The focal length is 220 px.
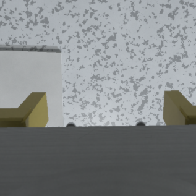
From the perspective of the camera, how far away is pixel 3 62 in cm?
25.3

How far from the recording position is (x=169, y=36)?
0.778ft

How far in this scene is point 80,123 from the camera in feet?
0.947

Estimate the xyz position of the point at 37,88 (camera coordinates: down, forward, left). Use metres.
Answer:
(-0.012, 0.266, 0.072)

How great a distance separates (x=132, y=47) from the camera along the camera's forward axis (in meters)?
0.244

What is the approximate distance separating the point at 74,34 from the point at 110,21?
0.044 m

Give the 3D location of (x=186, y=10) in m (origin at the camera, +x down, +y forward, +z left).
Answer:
(-0.096, 0.224, -0.097)

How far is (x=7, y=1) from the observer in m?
0.227

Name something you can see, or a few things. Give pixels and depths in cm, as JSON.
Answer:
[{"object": "tile", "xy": [20, 79], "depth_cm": 26.1}]

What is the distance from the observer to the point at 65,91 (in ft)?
0.886

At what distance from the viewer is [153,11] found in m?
0.226

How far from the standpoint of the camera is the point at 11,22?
0.777 ft
